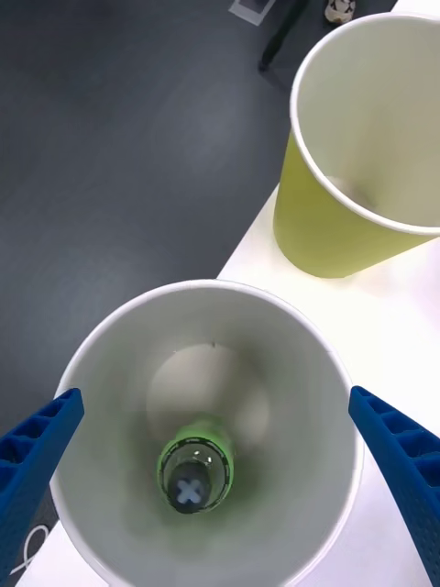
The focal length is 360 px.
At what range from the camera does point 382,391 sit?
1.540ft

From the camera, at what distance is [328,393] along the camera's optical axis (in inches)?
10.65

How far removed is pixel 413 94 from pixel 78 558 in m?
0.626

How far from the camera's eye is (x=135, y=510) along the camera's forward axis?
0.290 m

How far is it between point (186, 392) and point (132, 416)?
0.083 meters

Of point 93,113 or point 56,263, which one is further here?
point 93,113

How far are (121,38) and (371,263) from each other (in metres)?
1.615

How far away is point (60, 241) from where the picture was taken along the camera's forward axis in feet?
4.249

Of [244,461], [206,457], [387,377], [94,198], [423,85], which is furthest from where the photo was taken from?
[94,198]

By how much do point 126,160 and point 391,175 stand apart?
3.760 feet

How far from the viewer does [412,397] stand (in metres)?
0.469

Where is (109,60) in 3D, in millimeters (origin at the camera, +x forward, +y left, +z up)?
(1471, 450, 971)

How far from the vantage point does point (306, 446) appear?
31.8 centimetres

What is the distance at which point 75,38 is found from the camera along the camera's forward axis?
1492 mm

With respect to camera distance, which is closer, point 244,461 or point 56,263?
point 244,461

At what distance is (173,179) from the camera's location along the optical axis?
1358mm

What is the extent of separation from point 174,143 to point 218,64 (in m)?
0.409

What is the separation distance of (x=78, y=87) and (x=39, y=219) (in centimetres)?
58.2

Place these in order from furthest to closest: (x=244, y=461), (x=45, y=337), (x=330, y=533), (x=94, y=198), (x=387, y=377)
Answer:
1. (x=94, y=198)
2. (x=45, y=337)
3. (x=387, y=377)
4. (x=244, y=461)
5. (x=330, y=533)

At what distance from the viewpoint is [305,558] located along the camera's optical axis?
0.738ft

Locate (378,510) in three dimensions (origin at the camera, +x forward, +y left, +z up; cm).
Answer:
(43.7, -19.5, -26.3)

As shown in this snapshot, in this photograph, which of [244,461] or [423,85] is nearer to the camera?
[423,85]

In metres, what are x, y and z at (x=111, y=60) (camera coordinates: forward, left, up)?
(1.471, 0.442, 0.971)
